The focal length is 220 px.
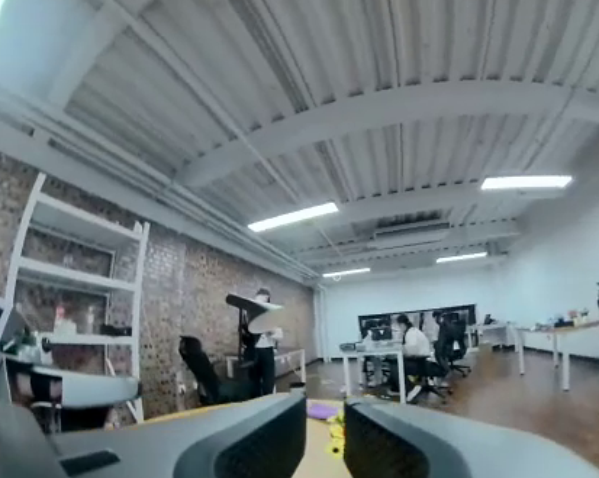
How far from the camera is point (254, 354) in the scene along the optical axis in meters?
2.287

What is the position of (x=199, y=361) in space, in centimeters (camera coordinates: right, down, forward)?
(-96.2, 108.6, 175.4)

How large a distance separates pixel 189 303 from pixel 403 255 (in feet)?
14.710

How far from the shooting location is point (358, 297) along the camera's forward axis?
511.2 centimetres

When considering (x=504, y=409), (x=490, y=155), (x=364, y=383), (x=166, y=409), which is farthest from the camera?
(x=364, y=383)

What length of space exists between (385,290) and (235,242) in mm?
3528

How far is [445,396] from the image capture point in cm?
194.6

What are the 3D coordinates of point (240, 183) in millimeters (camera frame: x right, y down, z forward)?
(-775, -741, 2913)

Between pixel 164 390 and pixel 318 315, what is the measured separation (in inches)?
159.39

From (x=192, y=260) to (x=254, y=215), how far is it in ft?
4.041

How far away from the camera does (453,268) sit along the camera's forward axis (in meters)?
4.436

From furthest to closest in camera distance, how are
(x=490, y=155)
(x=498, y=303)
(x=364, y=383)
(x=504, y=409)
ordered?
(x=498, y=303)
(x=364, y=383)
(x=490, y=155)
(x=504, y=409)

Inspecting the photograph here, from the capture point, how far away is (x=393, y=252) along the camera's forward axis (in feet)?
15.754

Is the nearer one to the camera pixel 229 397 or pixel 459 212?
pixel 229 397

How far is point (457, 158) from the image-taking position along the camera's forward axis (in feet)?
7.628

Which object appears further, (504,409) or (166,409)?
(166,409)

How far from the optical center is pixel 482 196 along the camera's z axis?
2.551 metres

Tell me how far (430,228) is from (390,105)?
2.639 meters

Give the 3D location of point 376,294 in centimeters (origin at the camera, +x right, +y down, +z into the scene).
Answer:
(185.4, 130.8, 495.8)

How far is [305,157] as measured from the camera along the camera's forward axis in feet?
8.301

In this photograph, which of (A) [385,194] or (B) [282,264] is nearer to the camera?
(A) [385,194]

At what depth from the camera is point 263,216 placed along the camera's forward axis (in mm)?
3703

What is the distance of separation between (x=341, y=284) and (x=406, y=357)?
10.505 feet
